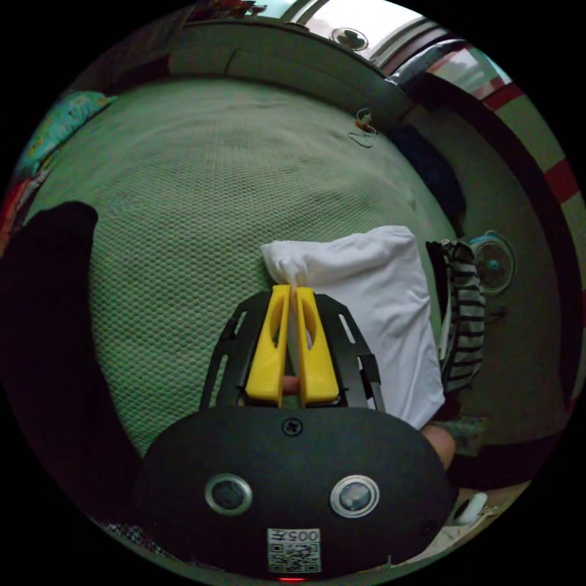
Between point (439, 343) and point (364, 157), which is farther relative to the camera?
point (364, 157)

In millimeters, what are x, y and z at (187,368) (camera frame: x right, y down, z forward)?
(-122, 80, 159)

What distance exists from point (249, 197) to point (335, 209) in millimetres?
171

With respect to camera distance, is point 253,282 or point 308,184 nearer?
point 253,282

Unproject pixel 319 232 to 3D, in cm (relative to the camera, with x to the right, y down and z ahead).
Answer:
(4.0, -11.2, 28.2)

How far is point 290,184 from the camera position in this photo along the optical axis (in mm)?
283

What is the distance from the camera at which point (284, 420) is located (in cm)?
4.8

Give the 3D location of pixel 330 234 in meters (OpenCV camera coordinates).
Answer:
(0.061, -0.113, 0.291)

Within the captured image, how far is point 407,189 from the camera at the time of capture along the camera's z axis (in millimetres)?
585

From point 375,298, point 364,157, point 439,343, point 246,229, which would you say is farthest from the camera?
point 364,157

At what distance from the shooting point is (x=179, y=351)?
0.160 meters

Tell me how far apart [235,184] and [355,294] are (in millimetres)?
263

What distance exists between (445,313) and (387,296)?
0.922ft

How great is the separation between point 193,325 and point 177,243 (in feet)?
0.343

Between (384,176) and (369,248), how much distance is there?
1.619 ft

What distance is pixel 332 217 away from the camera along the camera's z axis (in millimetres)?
304

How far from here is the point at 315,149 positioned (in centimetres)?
37.3

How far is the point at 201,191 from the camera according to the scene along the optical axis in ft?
0.681

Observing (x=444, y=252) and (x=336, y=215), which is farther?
(x=444, y=252)

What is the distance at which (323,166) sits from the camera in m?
0.349

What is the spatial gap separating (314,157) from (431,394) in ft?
2.110

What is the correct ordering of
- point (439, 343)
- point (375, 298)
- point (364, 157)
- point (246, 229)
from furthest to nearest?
point (364, 157) → point (439, 343) → point (375, 298) → point (246, 229)

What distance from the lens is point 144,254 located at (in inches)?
6.22
